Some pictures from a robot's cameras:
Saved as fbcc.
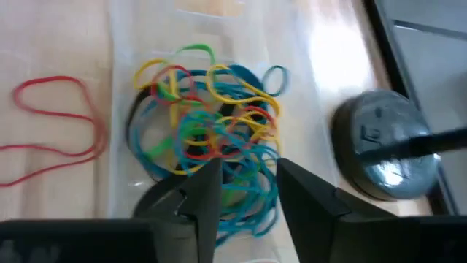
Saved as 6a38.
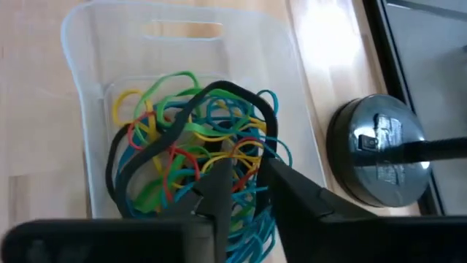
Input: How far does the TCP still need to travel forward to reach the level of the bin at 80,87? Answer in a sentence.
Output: The forward distance from the fingertips along the tool axis to the bin at 80,87 is 3.5 in.
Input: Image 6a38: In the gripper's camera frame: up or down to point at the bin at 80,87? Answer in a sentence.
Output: In the gripper's camera frame, the direction toward the bin at 80,87 is up.
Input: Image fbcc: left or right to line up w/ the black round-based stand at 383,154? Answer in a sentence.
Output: Compared with the jaws, the black round-based stand at 383,154 is off to the right.
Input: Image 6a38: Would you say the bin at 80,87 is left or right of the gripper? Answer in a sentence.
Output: To line up with the bin at 80,87, the gripper must shift left.
